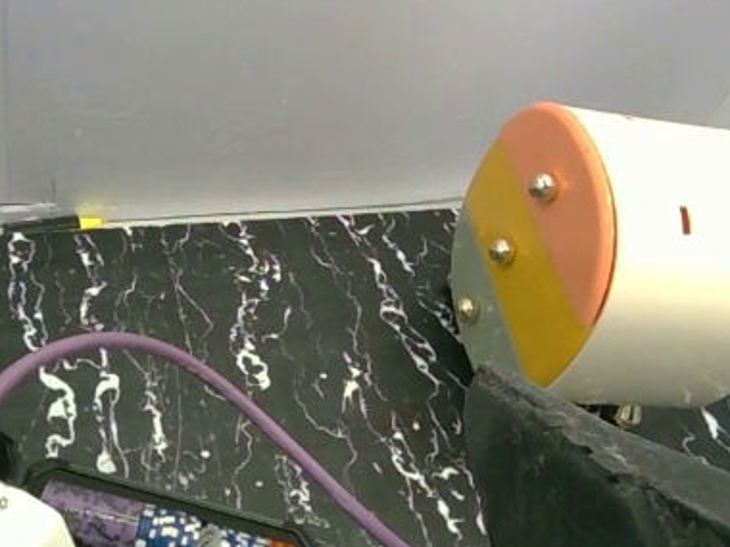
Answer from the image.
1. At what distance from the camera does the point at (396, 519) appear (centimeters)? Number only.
67.2
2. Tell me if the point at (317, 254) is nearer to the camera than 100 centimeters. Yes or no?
yes
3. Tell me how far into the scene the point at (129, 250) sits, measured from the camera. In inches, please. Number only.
30.3
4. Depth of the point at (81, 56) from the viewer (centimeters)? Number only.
66.9
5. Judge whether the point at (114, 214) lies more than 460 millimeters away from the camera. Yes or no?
yes
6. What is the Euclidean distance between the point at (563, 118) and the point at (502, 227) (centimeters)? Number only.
11.0
